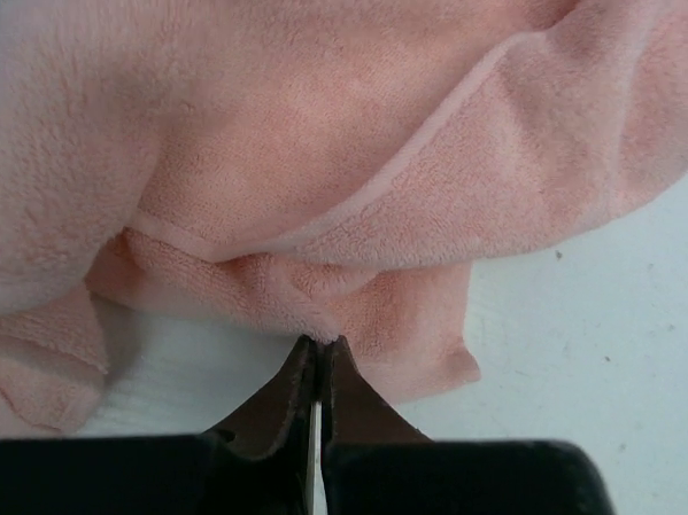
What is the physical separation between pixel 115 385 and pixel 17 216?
0.217ft

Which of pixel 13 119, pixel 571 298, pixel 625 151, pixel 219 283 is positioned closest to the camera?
pixel 13 119

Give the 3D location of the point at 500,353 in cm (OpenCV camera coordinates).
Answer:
(6.8, 4.2, 19.2)

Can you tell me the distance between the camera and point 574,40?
16.1 cm

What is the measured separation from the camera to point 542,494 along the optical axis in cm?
3.1

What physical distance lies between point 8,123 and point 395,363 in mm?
140

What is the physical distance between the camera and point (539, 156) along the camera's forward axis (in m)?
0.161

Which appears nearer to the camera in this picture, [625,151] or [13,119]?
[13,119]

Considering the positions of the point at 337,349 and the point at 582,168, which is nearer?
the point at 337,349

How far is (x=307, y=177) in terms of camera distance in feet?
0.530

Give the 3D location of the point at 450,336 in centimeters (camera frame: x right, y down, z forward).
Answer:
(4.3, 3.2, 18.0)

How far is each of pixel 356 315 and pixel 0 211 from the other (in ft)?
0.366

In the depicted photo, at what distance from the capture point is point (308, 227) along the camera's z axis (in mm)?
147

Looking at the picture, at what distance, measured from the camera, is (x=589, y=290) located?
7.97 inches

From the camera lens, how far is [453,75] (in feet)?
0.552

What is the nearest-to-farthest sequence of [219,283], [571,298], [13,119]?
[13,119] < [219,283] < [571,298]

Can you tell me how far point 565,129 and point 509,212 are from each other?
3.7 cm

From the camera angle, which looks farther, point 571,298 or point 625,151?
point 571,298

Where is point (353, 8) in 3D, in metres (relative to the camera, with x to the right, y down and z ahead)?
(0.003, -0.086, 0.155)

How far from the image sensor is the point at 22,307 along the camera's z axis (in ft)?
0.429

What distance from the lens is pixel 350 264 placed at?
153 millimetres

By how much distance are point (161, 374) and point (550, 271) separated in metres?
0.165

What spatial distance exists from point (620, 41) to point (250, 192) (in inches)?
5.54
